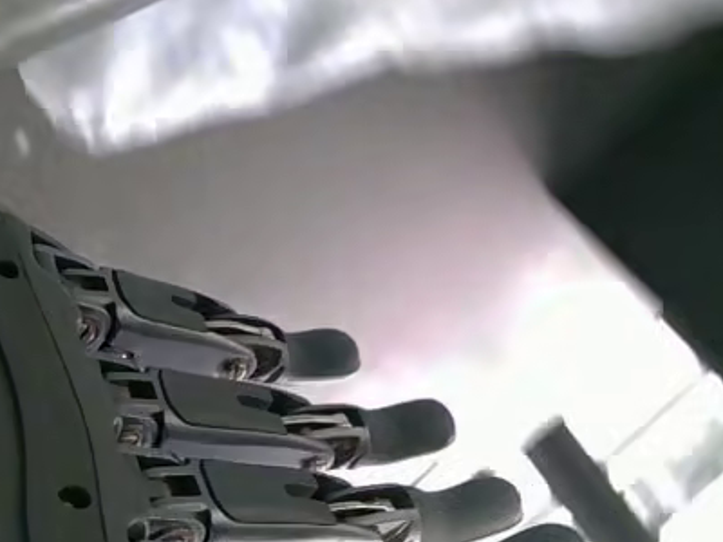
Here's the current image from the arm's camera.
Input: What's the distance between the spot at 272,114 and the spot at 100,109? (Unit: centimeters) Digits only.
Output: 6.1
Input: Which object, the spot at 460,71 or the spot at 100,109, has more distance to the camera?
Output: spot at 460,71
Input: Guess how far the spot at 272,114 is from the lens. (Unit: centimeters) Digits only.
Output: 27.9
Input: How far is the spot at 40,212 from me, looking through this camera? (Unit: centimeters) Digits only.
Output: 25.8
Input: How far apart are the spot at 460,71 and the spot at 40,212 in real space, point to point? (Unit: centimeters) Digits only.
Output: 16.5
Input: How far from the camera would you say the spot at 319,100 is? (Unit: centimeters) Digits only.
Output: 28.6
